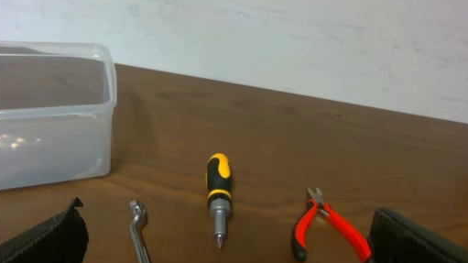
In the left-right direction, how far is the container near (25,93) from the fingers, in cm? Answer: 27.4 to the left
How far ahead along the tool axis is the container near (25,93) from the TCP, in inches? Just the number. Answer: 12.1
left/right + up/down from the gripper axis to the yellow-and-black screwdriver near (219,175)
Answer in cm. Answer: 0.8 to the left / 11.6 down
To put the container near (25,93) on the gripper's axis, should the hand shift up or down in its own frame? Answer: down
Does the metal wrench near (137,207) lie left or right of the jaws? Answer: left
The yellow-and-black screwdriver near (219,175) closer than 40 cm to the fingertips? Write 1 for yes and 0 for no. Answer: 1
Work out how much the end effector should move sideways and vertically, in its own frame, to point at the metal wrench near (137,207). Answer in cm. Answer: 9.1 to the left / 13.3 down
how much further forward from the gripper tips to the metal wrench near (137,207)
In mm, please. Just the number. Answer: 169
